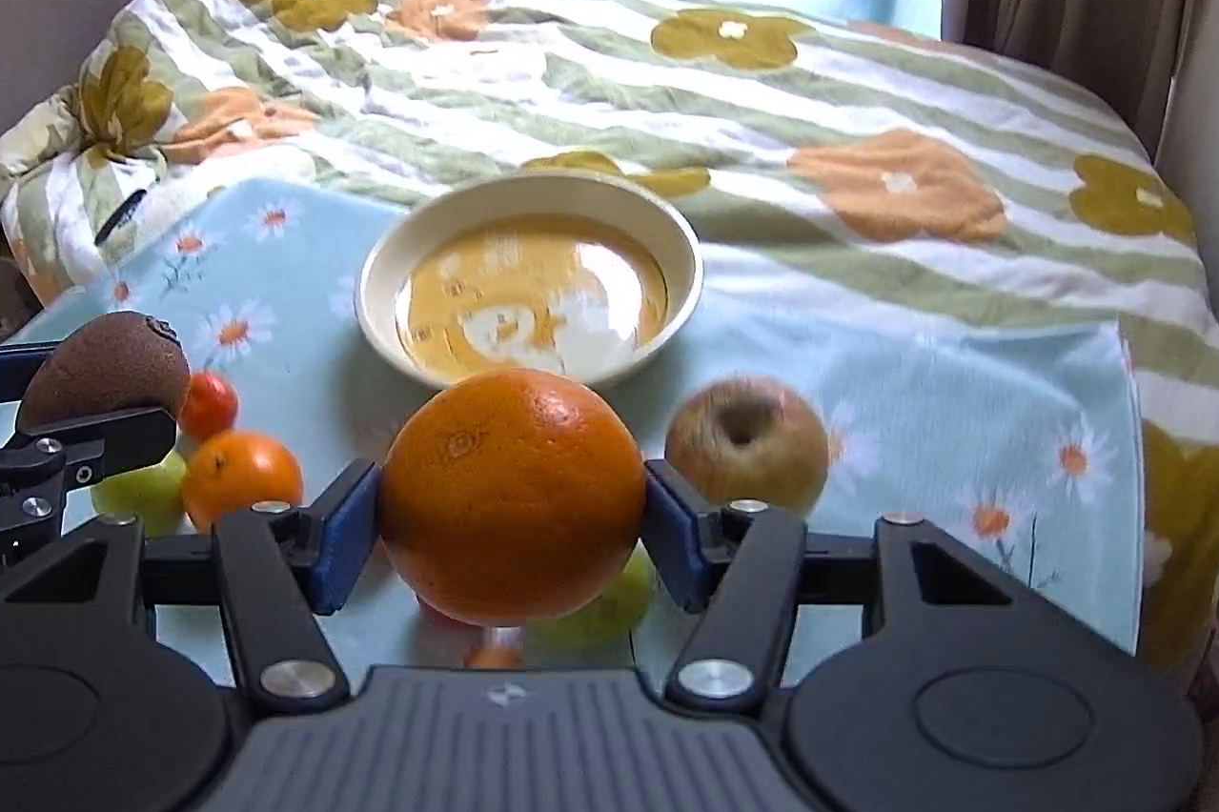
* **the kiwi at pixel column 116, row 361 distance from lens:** 7 inches.
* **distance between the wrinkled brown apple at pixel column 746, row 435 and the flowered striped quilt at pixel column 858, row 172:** 25 inches.
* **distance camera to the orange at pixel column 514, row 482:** 5 inches.
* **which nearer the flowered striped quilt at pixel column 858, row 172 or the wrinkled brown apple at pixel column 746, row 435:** The wrinkled brown apple.
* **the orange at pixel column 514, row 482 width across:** 2 inches.
